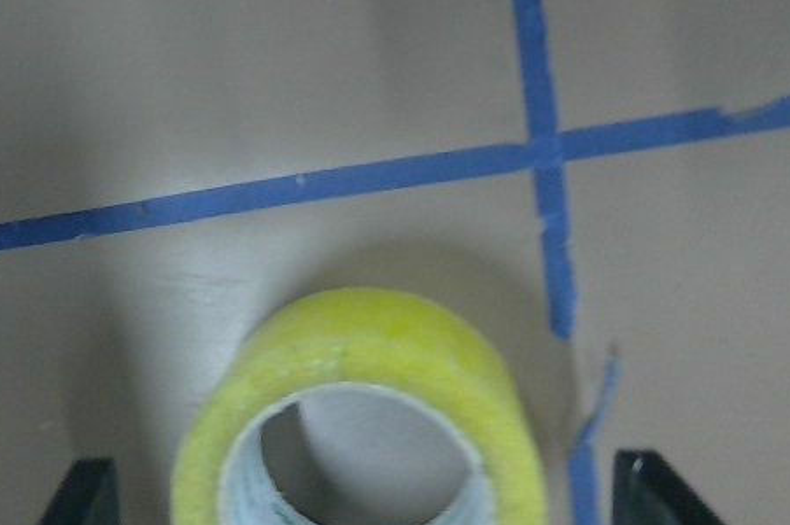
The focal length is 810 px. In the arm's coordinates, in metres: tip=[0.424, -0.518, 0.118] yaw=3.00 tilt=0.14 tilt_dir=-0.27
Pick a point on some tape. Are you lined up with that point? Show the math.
Tape: pixel (391, 345)
Going straight down, the gripper lands at: (379, 360)
Gap right in the image ≈ 0.004 m
Gap up in the image ≈ 0.004 m
Image right, in the arm's axes = (cos(yaw), sin(yaw)) = (cos(3.00), sin(3.00)) = (-0.990, 0.141)
Image up, in the arm's axes = (-sin(yaw), cos(yaw)) = (-0.141, -0.990)
Move = gap right * image right + gap up * image up = 0.004 * (-0.990, 0.141) + 0.004 * (-0.141, -0.990) = (-0.005, -0.003) m
New position = tip + move = (0.424, -0.518) + (-0.005, -0.003) = (0.419, -0.521) m
Distance to move = sqrt((-0.005)^2 + (-0.003)^2) = 0.006 m
Lined up (within 0.02 m)? 0.006 < 0.02, so yes
